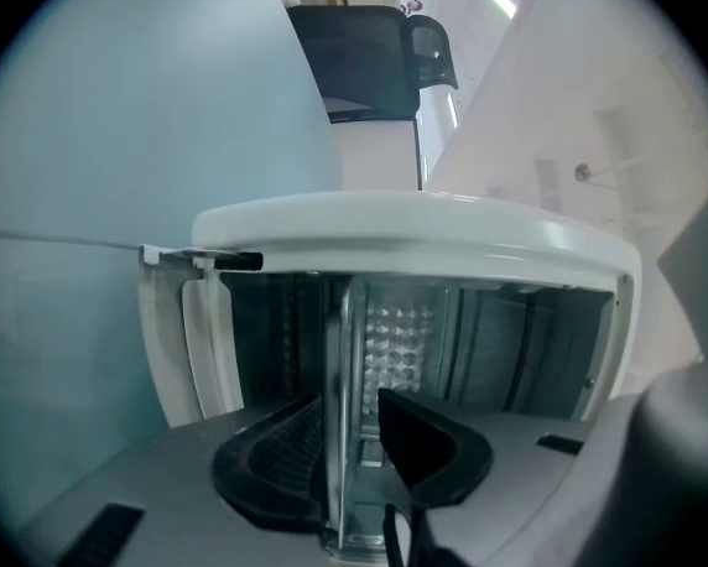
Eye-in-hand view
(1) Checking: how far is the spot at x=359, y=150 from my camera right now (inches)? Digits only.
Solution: 20.7
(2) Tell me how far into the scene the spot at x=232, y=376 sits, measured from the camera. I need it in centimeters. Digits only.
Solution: 7.9
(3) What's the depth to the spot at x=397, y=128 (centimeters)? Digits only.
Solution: 50.9
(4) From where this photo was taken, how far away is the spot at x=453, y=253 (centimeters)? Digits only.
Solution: 6.3
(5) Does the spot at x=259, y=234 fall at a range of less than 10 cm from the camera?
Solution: yes
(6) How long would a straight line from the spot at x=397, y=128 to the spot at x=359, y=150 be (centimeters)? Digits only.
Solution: 15.0
